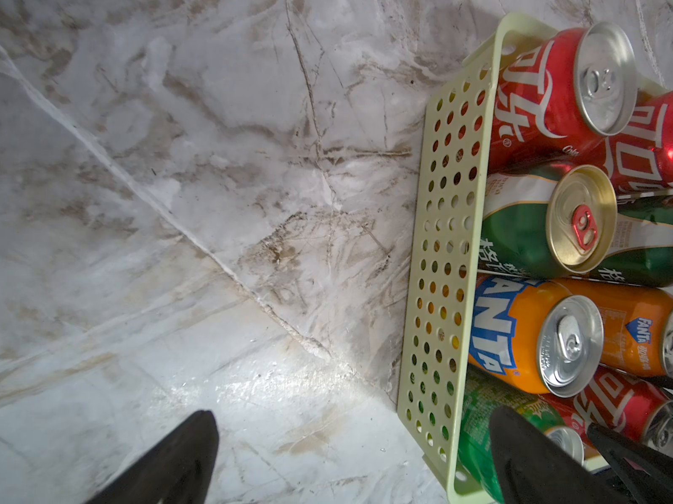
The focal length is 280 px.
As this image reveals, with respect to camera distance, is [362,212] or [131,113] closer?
[131,113]

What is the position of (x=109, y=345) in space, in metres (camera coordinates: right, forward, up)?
(-0.141, 0.183, -0.055)

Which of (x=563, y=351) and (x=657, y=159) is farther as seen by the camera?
(x=657, y=159)

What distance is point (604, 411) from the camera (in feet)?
0.68

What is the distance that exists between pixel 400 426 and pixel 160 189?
0.854 feet

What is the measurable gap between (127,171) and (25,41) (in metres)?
0.07

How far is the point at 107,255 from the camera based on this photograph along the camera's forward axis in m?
0.18

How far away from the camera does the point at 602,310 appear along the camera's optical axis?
209 mm

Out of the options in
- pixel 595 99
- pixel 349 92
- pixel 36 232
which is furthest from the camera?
pixel 349 92

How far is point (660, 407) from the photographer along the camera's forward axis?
19.0 centimetres

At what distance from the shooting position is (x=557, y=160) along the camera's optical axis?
0.15 metres

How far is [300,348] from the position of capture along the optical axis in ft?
0.72

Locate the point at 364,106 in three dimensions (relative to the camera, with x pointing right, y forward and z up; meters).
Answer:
(0.023, 0.225, 0.106)

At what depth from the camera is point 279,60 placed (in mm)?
205

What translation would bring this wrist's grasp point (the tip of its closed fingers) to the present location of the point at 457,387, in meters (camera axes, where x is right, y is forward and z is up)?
(0.069, 0.075, -0.024)

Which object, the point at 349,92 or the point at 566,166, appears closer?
the point at 566,166

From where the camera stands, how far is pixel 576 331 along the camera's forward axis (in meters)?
0.15

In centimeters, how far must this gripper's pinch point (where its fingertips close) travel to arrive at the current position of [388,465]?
21.0

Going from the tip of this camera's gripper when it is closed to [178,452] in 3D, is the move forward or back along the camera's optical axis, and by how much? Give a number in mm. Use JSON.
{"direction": "back", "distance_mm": 17}

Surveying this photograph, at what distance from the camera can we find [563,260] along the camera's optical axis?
0.14 metres

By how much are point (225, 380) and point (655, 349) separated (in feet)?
1.00

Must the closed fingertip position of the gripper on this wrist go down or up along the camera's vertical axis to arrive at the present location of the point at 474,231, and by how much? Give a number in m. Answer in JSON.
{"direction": "up", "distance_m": 0.065}

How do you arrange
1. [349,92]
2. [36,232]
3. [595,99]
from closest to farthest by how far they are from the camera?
[595,99]
[36,232]
[349,92]

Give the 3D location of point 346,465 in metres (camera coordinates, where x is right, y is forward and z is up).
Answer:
(0.009, 0.238, -0.172)

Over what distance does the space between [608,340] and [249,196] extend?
0.29 meters

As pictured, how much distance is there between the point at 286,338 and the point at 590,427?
0.25 meters

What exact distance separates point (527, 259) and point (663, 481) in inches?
6.32
